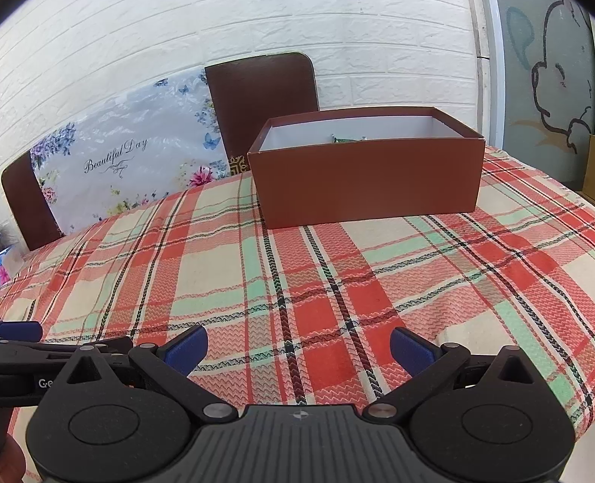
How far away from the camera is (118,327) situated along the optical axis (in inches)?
8.93

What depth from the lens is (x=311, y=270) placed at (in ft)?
0.857

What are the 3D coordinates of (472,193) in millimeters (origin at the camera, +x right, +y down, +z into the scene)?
(218, -62, 296)

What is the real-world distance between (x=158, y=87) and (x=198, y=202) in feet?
0.828

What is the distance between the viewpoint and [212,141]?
0.504 metres

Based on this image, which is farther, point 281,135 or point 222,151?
point 222,151

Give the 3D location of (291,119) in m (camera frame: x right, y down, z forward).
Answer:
(-0.010, -0.194, 0.417)

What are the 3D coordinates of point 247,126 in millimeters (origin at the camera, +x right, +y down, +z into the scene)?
(-97, -224, 506)

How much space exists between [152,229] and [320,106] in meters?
0.404

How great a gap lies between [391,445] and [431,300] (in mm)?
182

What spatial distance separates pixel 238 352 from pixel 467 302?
0.594ft

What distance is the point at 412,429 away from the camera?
0.144 feet

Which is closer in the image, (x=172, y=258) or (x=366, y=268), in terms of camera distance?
(x=366, y=268)

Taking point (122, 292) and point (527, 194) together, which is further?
point (527, 194)

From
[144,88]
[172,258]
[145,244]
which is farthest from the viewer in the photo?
[144,88]

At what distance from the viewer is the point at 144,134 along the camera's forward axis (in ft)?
1.509

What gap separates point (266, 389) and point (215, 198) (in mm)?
346

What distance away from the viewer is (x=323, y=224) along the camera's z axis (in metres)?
0.332

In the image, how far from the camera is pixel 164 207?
45.1cm

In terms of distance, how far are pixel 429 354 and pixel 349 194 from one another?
24.1 cm

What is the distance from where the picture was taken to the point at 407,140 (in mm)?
262

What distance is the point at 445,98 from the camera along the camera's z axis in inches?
22.33

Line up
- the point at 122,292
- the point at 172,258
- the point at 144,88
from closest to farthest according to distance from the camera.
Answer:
the point at 122,292 → the point at 172,258 → the point at 144,88
